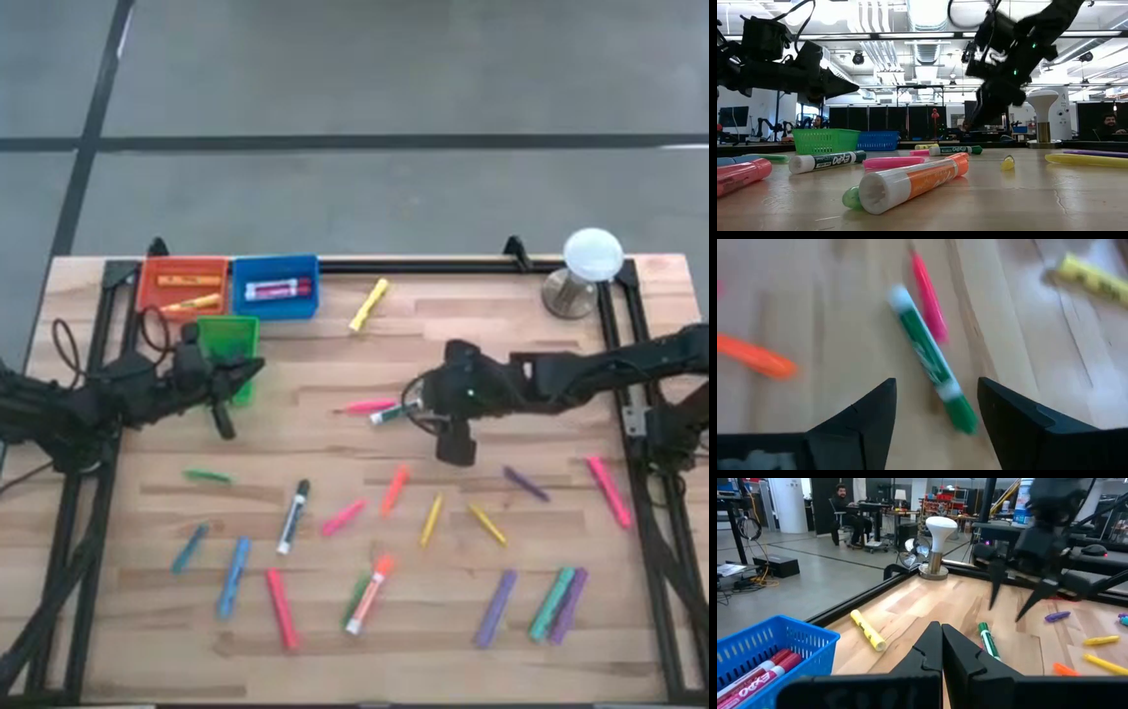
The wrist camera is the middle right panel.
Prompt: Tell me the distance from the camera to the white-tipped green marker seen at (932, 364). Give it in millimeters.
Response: 153 mm.

